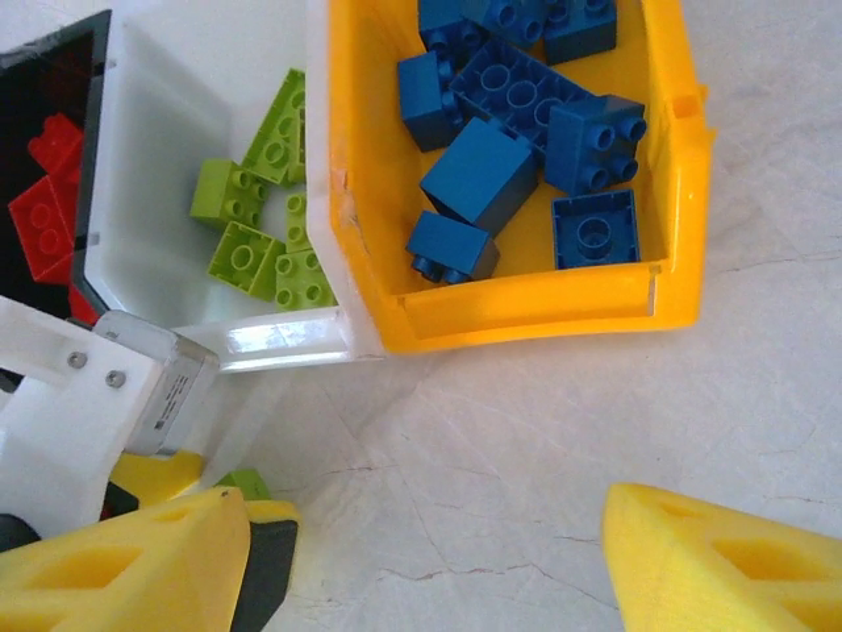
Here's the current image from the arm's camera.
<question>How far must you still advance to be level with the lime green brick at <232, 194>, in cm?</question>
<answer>20.4cm.</answer>
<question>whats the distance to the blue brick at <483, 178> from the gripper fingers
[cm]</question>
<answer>15.5cm.</answer>
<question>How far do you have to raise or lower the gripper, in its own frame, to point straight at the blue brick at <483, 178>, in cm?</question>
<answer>Up 3.0cm.</answer>
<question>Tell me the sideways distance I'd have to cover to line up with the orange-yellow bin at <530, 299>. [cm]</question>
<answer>Right 4.1cm.</answer>
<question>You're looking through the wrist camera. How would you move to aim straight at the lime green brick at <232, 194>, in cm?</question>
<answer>Left 9.9cm, up 1.1cm.</answer>
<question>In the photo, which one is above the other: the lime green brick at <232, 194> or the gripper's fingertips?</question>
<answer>The lime green brick at <232, 194>.</answer>
